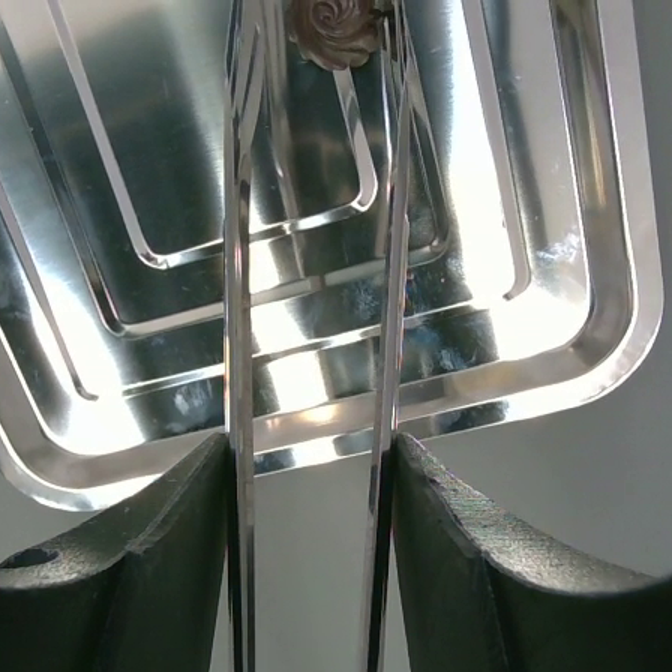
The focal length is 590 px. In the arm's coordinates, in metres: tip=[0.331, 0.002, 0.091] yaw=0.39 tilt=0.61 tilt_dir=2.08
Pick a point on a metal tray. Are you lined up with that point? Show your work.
Metal tray: pixel (33, 141)
Where the gripper would land if it went straight down: (330, 365)
Offset right in the picture ≈ -0.106 m
Offset up in the picture ≈ 0.079 m
Picture right, in the arm's axes = (cos(yaw), sin(yaw)) = (cos(0.39), sin(0.39)) = (0.925, 0.380)
Picture up, in the arm's axes = (-sin(yaw), cos(yaw)) = (-0.380, 0.925)
Move = offset right × picture right + offset up × picture up = -0.106 × (0.925, 0.380) + 0.079 × (-0.380, 0.925) = (-0.128, 0.033) m
Goal = tip + move = (0.331, 0.002) + (-0.128, 0.033) = (0.203, 0.035) m
Length of the move = √((-0.128)² + 0.033²) = 0.132 m
Lined up (within 0.02 m)? 0.132 ≥ 0.02, so no
